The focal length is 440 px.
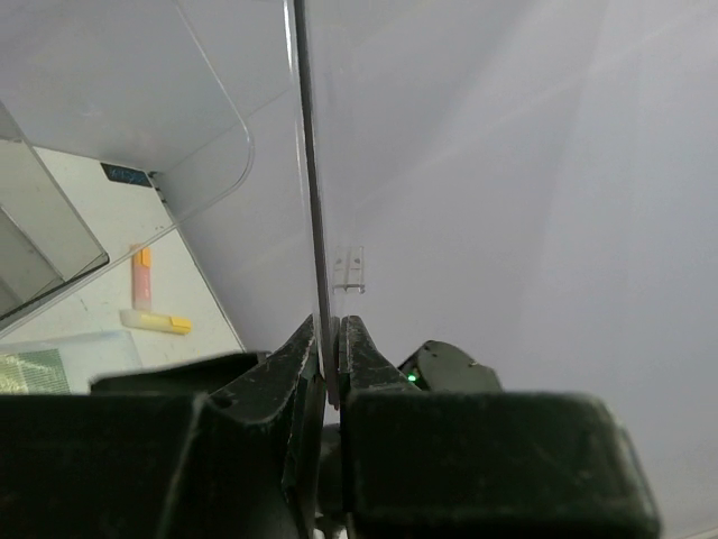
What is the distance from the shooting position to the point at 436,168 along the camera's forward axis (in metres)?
0.770

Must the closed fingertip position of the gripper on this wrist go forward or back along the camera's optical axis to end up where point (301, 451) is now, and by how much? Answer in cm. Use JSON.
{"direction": "back", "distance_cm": 8.4}

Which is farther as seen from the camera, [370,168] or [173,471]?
[370,168]

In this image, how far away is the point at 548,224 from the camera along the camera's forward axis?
2.441 ft

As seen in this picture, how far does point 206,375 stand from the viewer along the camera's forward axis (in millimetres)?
226

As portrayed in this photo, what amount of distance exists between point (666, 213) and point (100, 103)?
862mm

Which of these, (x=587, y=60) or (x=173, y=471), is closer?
(x=173, y=471)

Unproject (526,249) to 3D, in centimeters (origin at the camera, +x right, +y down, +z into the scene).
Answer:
(30.2, -4.1, 75.5)

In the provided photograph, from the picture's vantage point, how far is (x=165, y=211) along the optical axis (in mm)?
793

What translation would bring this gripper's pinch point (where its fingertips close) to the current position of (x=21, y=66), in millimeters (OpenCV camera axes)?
(-339, -234, 308)

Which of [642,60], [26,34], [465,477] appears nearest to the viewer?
[465,477]

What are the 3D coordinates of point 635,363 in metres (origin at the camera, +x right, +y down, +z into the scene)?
(0.483, 0.151, 0.739)

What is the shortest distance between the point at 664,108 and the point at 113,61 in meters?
0.798

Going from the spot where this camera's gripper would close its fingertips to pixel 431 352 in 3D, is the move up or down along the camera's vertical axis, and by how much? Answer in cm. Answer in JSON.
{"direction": "down", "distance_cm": 3.1}

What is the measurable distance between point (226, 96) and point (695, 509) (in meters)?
1.049

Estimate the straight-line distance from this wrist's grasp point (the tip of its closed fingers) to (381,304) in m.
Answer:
0.671

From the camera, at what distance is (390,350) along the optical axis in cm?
82.1

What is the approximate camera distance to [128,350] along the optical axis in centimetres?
53.3

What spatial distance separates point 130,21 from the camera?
18.66 inches

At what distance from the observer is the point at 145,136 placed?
2.303ft

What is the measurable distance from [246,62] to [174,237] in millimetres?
319

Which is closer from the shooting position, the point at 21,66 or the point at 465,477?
the point at 465,477

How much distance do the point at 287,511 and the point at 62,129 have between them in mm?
677

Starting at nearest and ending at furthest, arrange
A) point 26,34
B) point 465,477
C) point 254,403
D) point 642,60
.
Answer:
point 465,477, point 254,403, point 26,34, point 642,60

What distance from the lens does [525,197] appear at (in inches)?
29.38

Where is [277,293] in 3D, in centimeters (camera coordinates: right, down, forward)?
(-14.1, 3.8, 84.9)

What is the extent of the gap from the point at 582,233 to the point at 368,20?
51.8 cm
